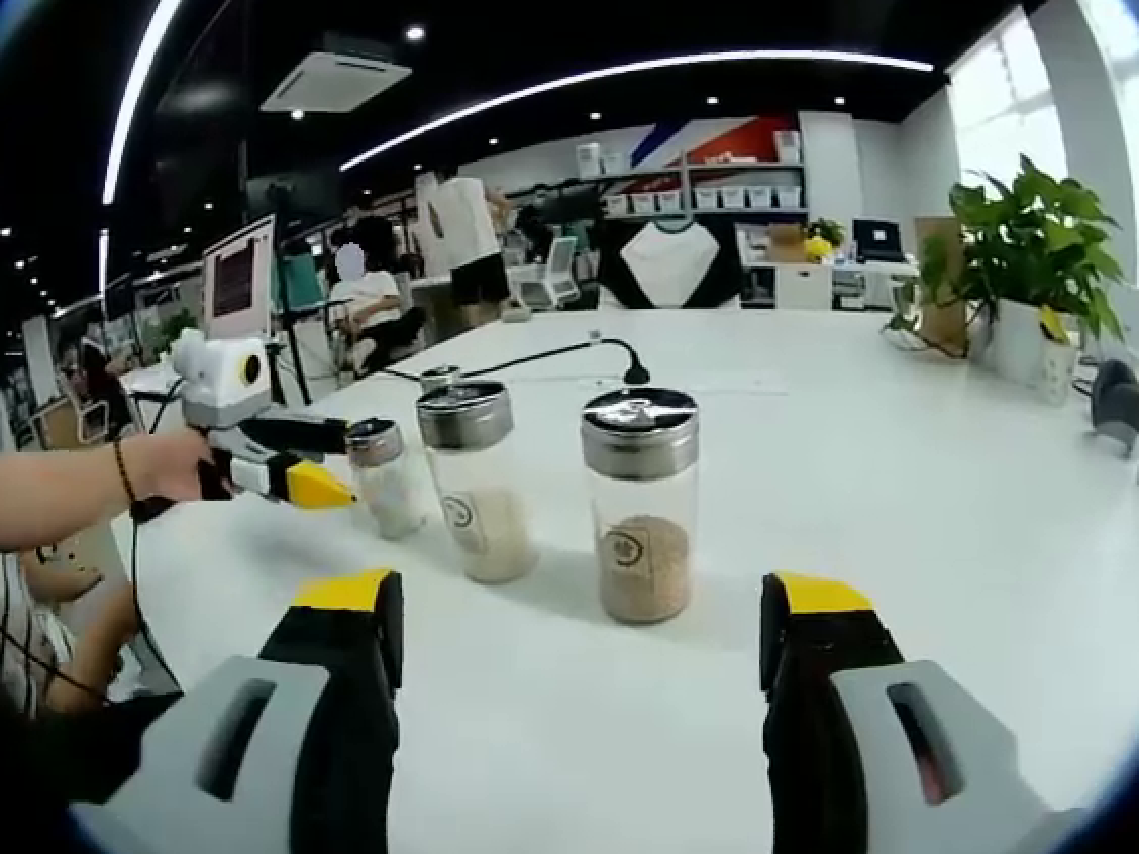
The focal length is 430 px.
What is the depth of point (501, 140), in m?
5.034
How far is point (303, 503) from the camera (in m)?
0.227
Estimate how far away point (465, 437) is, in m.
0.217
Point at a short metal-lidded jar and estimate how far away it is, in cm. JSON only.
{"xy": [376, 453], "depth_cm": 27.1}
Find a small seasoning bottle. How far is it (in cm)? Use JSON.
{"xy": [637, 429], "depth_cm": 17.1}
